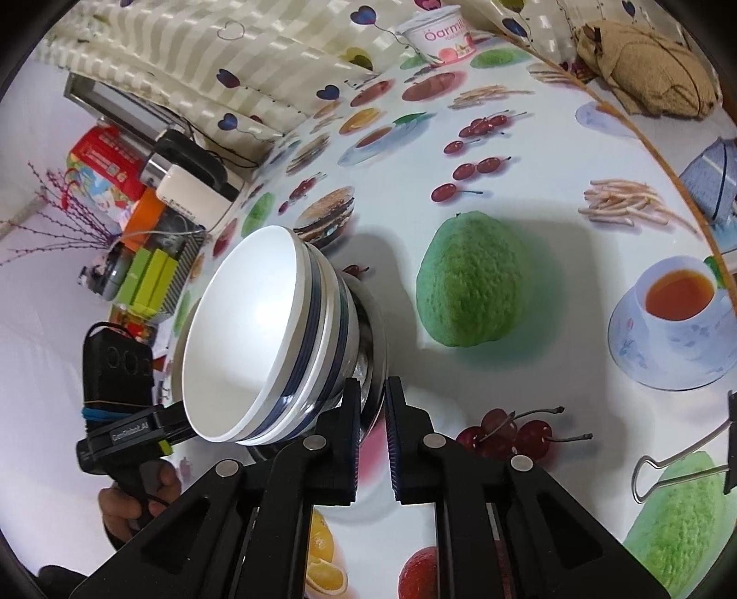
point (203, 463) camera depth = 26 centimetres.
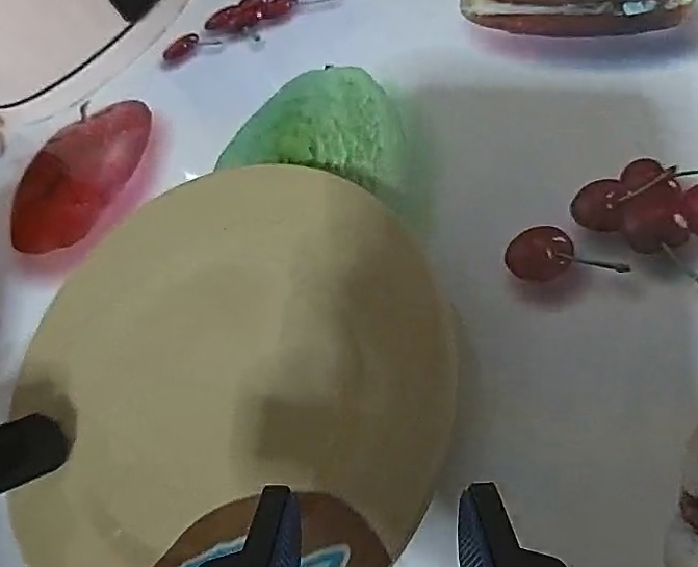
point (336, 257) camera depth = 18 centimetres.
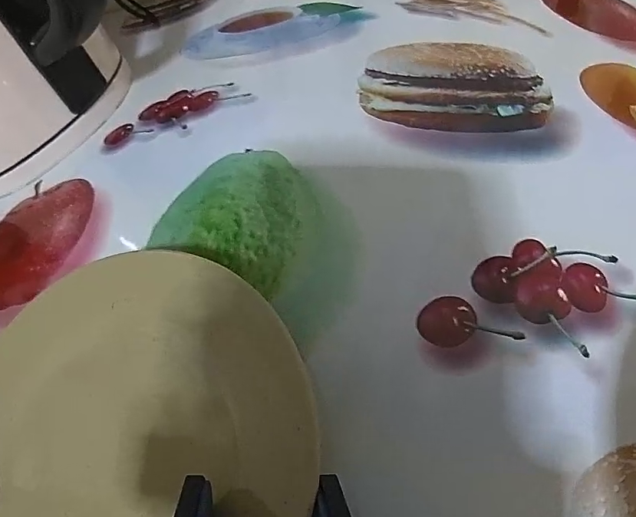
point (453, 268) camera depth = 16 centimetres.
